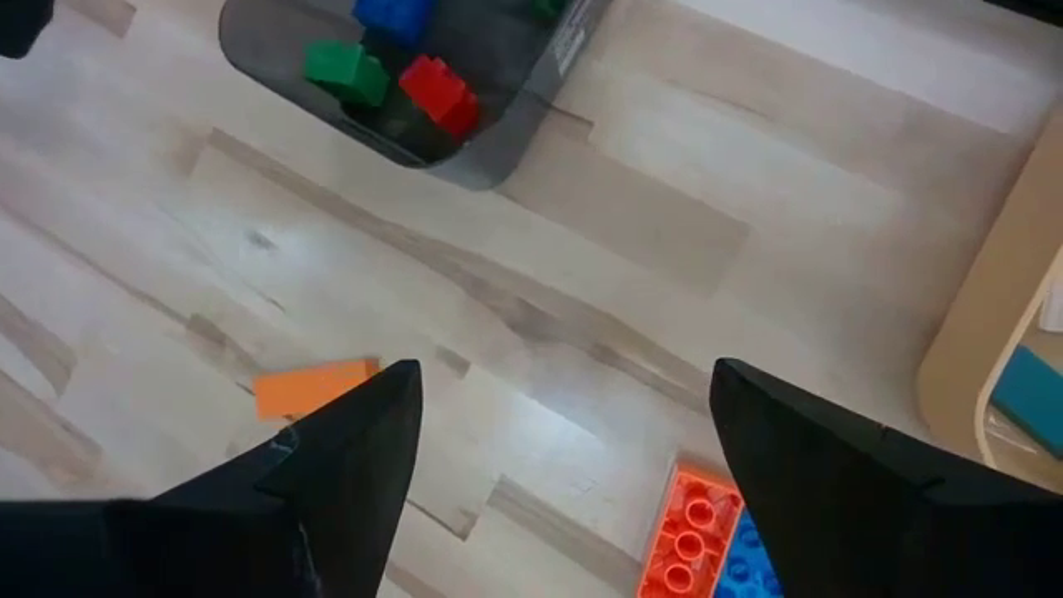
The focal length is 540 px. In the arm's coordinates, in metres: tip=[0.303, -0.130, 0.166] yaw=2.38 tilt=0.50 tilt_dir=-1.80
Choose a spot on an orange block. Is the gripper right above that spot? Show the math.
Orange block: at (703, 499)
Where the gripper would land: (641, 354)
Error right in the image ~ 0.028 m
Error up in the image ~ -0.066 m
Image right, in the arm's axes = (cos(yaw), sin(yaw)) = (cos(2.38), sin(2.38)) = (-0.724, 0.690)
Image up, in the arm's axes = (-sin(yaw), cos(yaw)) = (-0.690, -0.724)
Move = error right * image right + error up * image up = 0.028 * (-0.724, 0.690) + (-0.066) * (-0.690, -0.724) = (0.025, 0.067) m
Target = tip + move = (0.303, -0.130) + (0.025, 0.067) = (0.328, -0.063) m
Distance to move = sqrt(0.025**2 + 0.067**2) = 0.072 m
Lined up (within 0.02 m)? 0.072 >= 0.02, so no
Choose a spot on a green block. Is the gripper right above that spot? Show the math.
Green block: at (344, 72)
Where the gripper would land: (641, 354)
Error right in the image ~ -0.147 m
Error up in the image ~ 0.146 m
Image right, in the arm's axes = (cos(yaw), sin(yaw)) = (cos(2.38), sin(2.38)) = (-0.724, 0.690)
Image up, in the arm's axes = (-sin(yaw), cos(yaw)) = (-0.690, -0.724)
Move = error right * image right + error up * image up = -0.147 * (-0.724, 0.690) + 0.146 * (-0.690, -0.724) = (0.006, -0.207) m
Target = tip + move = (0.303, -0.130) + (0.006, -0.207) = (0.309, -0.337) m
Distance to move = sqrt(0.006**2 + (-0.207)**2) = 0.207 m
Lined up (within 0.02 m)? 0.207 >= 0.02, so no
